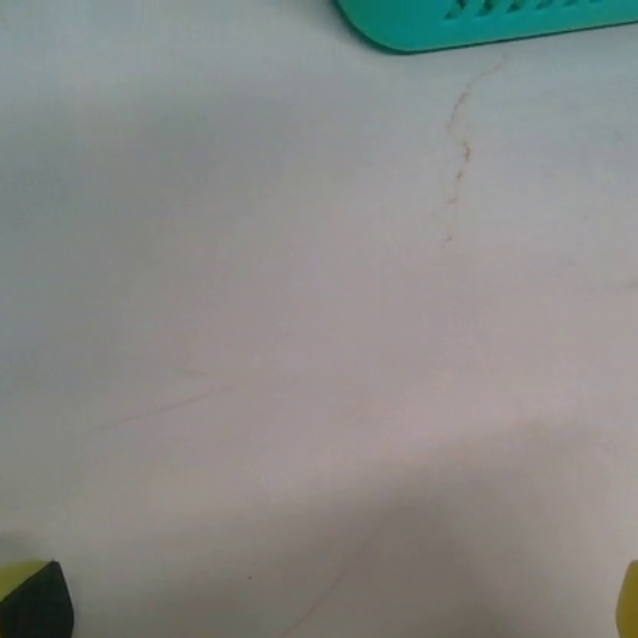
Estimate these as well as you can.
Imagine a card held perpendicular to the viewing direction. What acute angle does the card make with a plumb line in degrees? 59
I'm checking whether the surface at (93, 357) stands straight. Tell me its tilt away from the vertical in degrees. 90
